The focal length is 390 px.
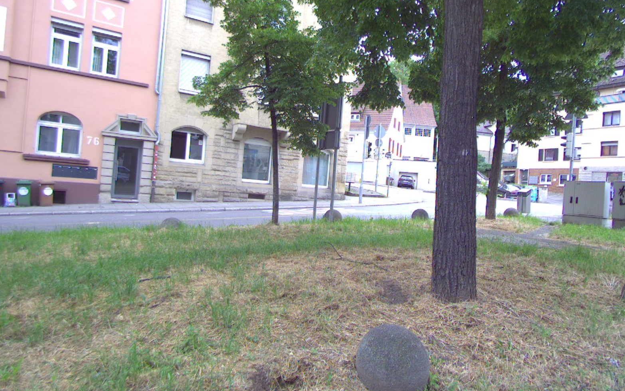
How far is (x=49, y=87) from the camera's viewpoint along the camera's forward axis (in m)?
14.5

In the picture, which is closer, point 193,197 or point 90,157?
point 90,157

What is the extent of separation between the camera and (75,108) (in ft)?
49.1

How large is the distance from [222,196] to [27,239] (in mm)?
12168

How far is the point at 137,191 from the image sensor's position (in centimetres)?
1628

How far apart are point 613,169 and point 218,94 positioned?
1839 inches

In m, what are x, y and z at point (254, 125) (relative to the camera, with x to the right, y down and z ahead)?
(-2.79, -3.22, 18.53)

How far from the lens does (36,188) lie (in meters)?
14.2

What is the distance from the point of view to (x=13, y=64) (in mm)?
13880

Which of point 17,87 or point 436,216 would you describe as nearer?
point 436,216

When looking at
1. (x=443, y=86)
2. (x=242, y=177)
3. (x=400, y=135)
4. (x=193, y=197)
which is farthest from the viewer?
(x=400, y=135)

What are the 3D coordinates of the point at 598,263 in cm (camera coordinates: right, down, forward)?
(421, 96, 592)

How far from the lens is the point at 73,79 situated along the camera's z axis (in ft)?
48.8

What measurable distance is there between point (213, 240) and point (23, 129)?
12.5m

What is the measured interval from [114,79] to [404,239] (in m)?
14.2

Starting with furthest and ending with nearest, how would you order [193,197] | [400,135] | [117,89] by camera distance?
[400,135] > [193,197] > [117,89]

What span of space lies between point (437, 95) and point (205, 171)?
14922mm

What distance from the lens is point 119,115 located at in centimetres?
1599

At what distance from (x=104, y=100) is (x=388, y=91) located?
1363 centimetres

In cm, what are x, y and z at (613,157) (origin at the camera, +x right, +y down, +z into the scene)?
(3097, -380, 4107)

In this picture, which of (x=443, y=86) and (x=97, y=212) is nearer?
(x=443, y=86)

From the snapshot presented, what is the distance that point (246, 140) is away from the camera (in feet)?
62.4

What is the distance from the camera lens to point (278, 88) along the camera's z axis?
7.71 metres
